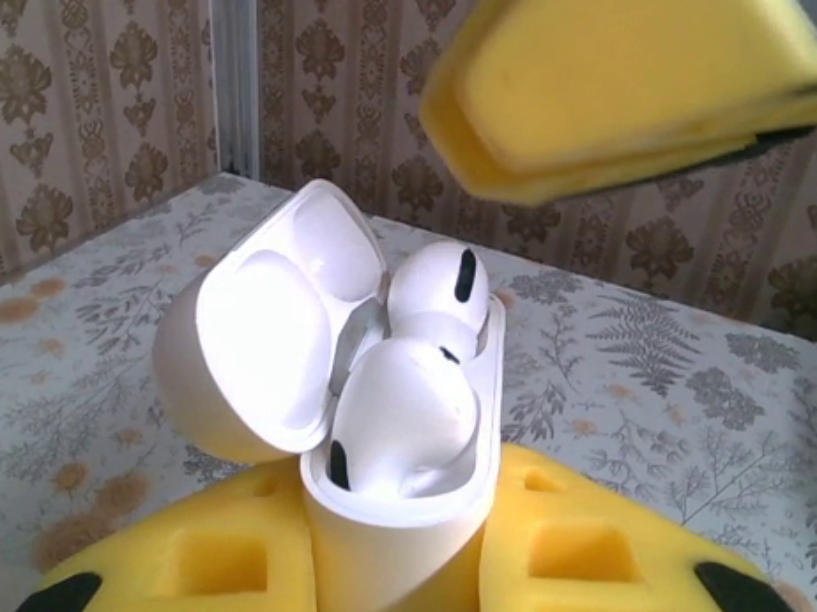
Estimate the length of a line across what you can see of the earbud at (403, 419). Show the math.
Real size: about 1.4 cm
Edge pixels: (338, 403), (473, 437)
Apparent size = sqrt((473 - 338)^2 + (437 - 403)^2) = 139 px
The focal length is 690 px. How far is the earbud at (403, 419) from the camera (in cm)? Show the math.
Distance from the camera = focal length * real size / apparent size = 690 * 1.4 / 139 = 6.9 cm
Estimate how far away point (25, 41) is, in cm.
62.5
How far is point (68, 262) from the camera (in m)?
0.67
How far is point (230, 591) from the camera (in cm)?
6.9
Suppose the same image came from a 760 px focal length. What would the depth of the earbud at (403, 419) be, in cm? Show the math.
Distance from the camera = focal length * real size / apparent size = 760 * 1.4 / 139 = 7.7 cm
